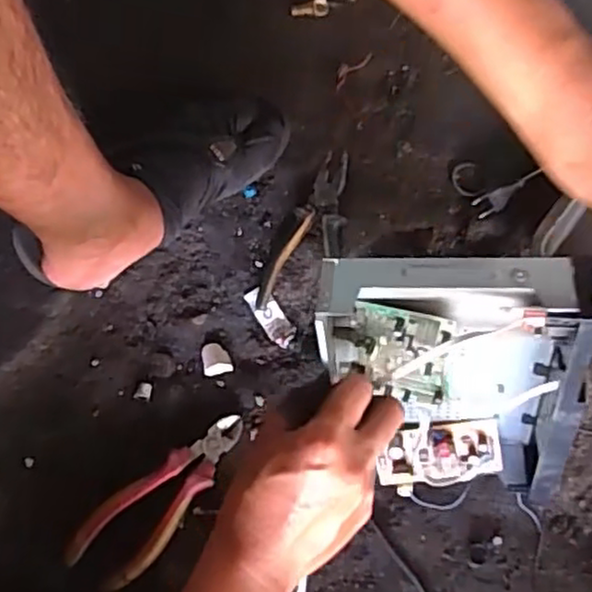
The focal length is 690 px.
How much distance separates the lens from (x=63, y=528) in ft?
2.03

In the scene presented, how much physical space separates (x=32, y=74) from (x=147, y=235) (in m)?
0.24

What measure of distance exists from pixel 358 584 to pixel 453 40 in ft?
1.53

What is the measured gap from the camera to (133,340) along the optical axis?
68.7cm

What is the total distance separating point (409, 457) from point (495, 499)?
0.09 metres

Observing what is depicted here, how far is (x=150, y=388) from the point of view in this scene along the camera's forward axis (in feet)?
2.19

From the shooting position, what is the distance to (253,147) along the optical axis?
67.8cm

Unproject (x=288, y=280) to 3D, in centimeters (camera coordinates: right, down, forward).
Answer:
(-0.3, -1.7, 70.3)

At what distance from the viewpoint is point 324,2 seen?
2.522ft

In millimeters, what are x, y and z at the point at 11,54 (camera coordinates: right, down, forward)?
(-145, -126, 370)

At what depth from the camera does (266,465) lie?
0.43m

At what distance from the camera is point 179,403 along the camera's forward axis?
0.66 metres

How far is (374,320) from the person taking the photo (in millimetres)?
493

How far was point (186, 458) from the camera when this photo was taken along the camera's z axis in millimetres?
630

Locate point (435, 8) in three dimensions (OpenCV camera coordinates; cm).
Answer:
(6.6, -13.4, 31.1)

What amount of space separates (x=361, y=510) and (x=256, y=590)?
0.08 metres

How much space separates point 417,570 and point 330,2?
0.60m
